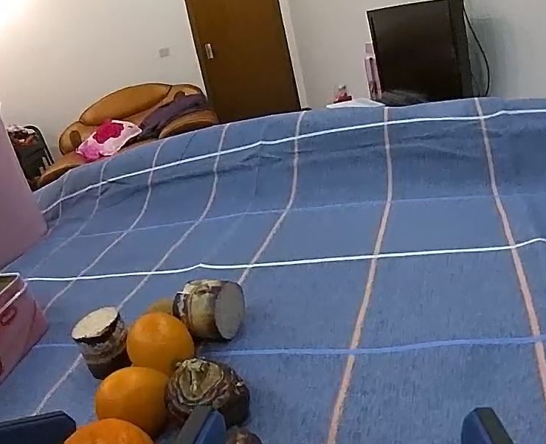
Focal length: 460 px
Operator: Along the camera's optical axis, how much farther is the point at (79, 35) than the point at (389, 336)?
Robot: 3.66 meters
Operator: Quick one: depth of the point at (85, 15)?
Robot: 3.83 meters
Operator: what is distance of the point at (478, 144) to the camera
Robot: 0.36 meters
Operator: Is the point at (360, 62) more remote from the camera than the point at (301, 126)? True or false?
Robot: true
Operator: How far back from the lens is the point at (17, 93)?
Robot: 3.90 meters
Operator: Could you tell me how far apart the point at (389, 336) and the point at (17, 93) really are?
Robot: 4.74 meters
